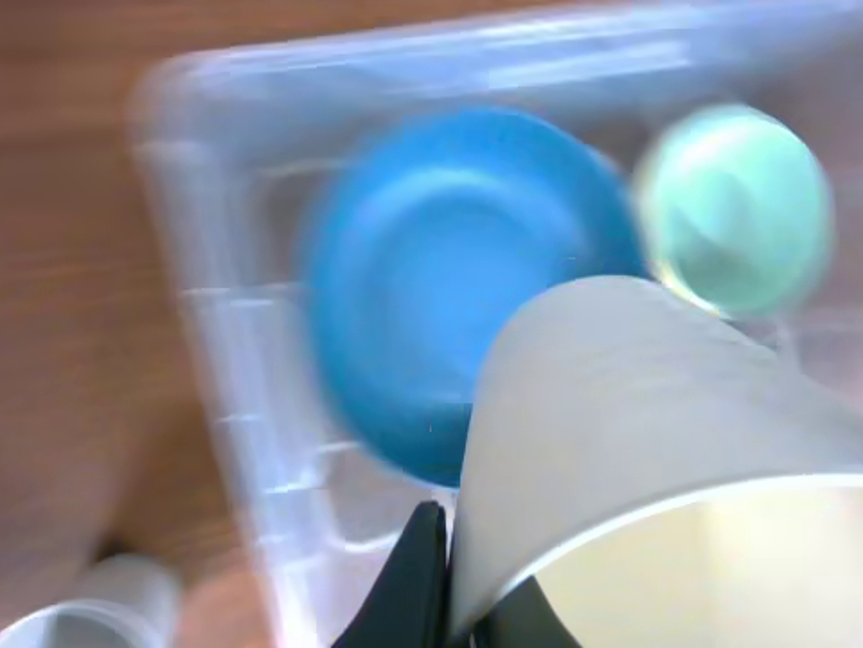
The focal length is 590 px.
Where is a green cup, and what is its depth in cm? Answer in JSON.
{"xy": [730, 182], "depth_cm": 38.1}
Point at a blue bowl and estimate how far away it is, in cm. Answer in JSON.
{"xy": [470, 216], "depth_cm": 35.3}
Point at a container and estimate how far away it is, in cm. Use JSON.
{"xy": [849, 65], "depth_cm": 34.3}
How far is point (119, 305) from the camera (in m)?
0.34
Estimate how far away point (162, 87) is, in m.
0.34
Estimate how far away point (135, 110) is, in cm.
33.9
